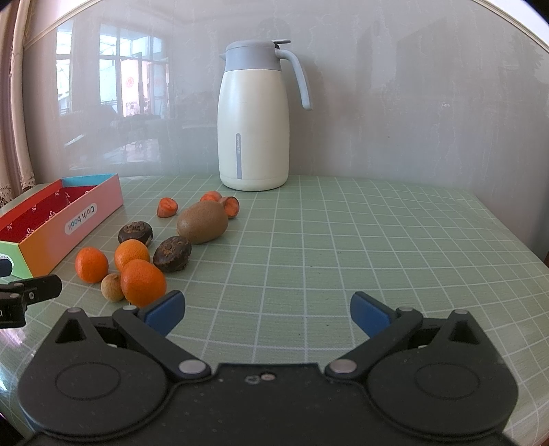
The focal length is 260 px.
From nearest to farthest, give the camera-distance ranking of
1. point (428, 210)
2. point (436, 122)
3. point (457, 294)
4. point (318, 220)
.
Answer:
point (457, 294)
point (318, 220)
point (428, 210)
point (436, 122)

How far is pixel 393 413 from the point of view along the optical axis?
3.8 cm

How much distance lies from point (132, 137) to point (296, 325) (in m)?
0.58

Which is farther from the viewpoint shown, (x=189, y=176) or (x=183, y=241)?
(x=189, y=176)

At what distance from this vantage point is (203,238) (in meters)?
0.28

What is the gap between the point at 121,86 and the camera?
1.526 feet

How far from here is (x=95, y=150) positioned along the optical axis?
0.55 meters

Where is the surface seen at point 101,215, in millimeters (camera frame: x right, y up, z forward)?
(-264, 29, 337)

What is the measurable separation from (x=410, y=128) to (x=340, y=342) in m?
0.48

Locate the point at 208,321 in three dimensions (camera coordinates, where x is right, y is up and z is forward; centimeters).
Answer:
(-4.9, -7.0, 19.2)

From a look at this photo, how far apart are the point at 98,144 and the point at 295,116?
20.14 inches

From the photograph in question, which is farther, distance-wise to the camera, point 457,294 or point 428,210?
point 428,210

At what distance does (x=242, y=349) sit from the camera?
0.560ft

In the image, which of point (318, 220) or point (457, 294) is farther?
point (318, 220)

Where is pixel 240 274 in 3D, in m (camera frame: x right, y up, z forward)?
(-0.028, -0.039, 0.245)

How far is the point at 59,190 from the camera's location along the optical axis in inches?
14.81

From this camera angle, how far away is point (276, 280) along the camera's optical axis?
9.34 inches

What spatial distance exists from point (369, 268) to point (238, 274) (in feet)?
0.44

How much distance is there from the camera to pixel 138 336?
67mm

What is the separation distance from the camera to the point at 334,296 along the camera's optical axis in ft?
0.71

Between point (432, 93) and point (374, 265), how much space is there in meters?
0.44

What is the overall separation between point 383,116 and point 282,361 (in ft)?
1.62

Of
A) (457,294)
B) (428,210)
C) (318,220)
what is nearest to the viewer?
(457,294)
